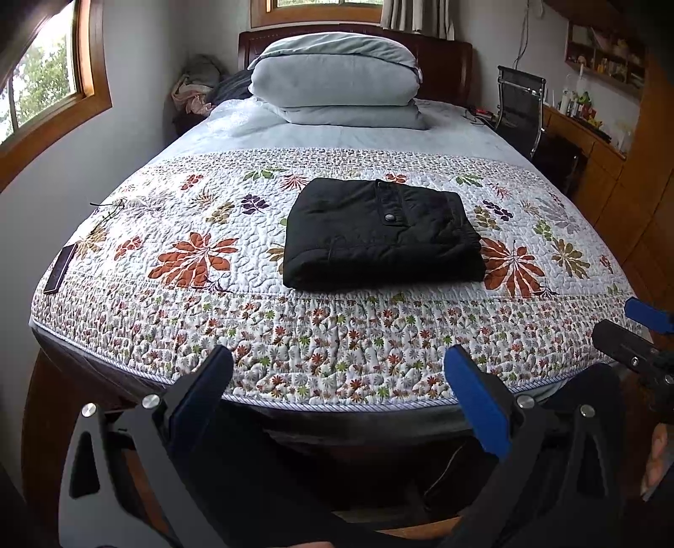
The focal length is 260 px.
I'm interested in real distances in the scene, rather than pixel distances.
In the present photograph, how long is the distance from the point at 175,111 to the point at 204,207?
1.795 metres

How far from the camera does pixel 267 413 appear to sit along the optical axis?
29.5 centimetres

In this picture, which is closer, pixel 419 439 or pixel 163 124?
pixel 419 439

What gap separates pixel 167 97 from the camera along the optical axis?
1311mm

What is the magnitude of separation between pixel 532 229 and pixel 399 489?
765 millimetres

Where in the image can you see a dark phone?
(61, 270)

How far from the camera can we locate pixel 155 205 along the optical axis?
54.3cm

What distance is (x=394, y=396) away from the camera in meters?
0.298

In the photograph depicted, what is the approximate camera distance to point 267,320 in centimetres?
35.2

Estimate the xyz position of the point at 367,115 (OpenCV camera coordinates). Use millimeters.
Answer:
(125, -692, 954)

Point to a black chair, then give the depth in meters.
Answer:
(518, 106), 1.046 meters

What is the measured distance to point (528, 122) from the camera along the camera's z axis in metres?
1.029

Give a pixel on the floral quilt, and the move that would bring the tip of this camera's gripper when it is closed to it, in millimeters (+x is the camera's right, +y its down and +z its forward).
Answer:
(177, 321), offset (-244, 32, 203)

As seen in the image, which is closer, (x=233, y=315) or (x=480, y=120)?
(x=233, y=315)

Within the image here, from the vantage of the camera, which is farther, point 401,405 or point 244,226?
point 244,226

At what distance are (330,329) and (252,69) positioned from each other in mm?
1109

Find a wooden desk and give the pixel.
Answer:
(590, 139)

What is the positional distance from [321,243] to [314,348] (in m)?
0.142

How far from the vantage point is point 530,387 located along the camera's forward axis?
0.935ft

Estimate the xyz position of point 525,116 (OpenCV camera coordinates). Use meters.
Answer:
(1.138, -0.977, 1.039)

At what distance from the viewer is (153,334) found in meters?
0.319
